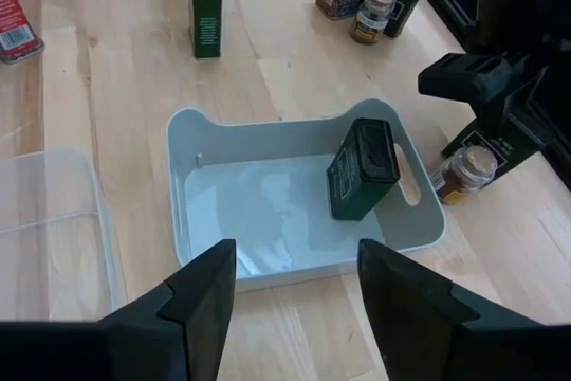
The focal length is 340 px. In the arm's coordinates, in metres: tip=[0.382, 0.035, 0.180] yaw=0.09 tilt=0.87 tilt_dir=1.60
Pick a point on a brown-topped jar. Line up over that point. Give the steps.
Brown-topped jar: at (465, 174)
Where the gripper would land: (261, 328)
Offset right in the image ≈ 0.184 m
Offset up in the image ≈ 0.130 m
Image right, in the arm's axes = (cos(yaw), sin(yaw)) = (cos(0.09), sin(0.09)) = (0.996, 0.090)
Image up, in the arm's axes = (-sin(yaw), cos(yaw)) = (-0.090, 0.996)
Move = offset right × image right + offset up × image up = 0.184 × (0.996, 0.090) + 0.130 × (-0.090, 0.996) = (0.172, 0.146) m
Goal = tip + move = (0.382, 0.035) + (0.172, 0.146) = (0.554, 0.181) m
Distance to move = √(0.172² + 0.146²) = 0.226 m
Lined up to begin with (within 0.02 m)? 0.226 ≥ 0.02, so no
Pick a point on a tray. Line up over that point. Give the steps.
Tray: at (246, 168)
Where the gripper would land: (261, 328)
Offset right in the image ≈ -0.016 m
Offset up in the image ≈ 0.148 m
Image right, in the arm's axes = (cos(yaw), sin(yaw)) = (cos(0.09), sin(0.09)) = (0.996, 0.090)
Image up, in the arm's axes = (-sin(yaw), cos(yaw)) = (-0.090, 0.996)
Move = offset right × image right + offset up × image up = -0.016 × (0.996, 0.090) + 0.148 × (-0.090, 0.996) = (-0.029, 0.146) m
Goal = tip + move = (0.382, 0.035) + (-0.029, 0.146) = (0.353, 0.181) m
Distance to move = √((-0.029)² + 0.146²) = 0.149 m
Lined up to begin with (within 0.02 m)? 0.149 ≥ 0.02, so no
